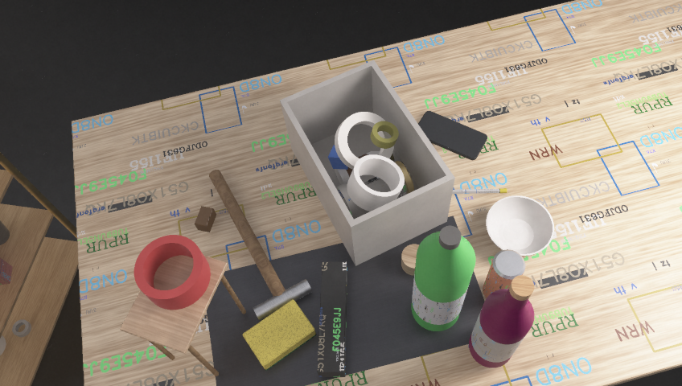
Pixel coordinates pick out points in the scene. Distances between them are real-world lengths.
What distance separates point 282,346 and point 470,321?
0.338 m

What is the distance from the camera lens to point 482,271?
1.168m

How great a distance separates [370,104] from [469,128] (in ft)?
0.702

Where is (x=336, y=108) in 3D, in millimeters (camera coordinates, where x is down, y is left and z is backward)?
(-171, 9, -1263)

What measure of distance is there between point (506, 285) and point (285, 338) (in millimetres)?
391

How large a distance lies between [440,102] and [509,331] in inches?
23.69

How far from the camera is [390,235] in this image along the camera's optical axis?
1.146m

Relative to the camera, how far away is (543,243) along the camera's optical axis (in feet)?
3.806

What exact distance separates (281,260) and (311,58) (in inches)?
58.38

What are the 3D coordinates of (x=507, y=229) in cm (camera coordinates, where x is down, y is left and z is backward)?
(7.0, -31.9, -120.1)

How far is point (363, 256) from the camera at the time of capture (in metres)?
1.168

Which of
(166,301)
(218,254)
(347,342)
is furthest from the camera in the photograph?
(218,254)

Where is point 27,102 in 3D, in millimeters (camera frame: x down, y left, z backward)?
(-363, 1256, -2511)

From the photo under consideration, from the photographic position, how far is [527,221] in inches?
47.41

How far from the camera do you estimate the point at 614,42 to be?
1410 millimetres

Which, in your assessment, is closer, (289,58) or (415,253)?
(415,253)

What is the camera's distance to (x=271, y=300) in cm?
114.0

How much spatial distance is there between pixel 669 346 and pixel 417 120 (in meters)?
0.638

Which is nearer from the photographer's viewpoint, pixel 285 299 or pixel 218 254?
pixel 285 299

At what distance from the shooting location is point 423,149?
1132mm

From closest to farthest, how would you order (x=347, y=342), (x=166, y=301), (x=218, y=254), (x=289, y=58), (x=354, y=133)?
(x=166, y=301)
(x=347, y=342)
(x=218, y=254)
(x=354, y=133)
(x=289, y=58)

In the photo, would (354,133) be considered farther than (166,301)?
Yes

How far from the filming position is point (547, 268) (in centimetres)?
116.3
